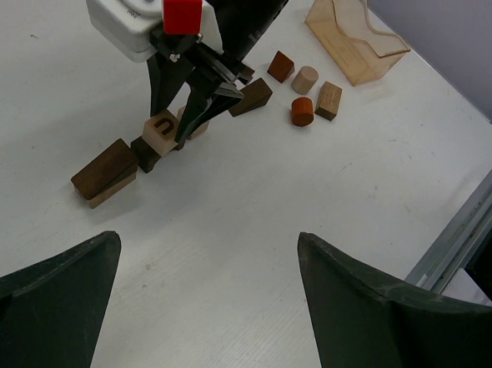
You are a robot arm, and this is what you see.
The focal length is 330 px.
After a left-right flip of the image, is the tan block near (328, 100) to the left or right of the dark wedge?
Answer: left
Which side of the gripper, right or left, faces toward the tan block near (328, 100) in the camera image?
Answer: right
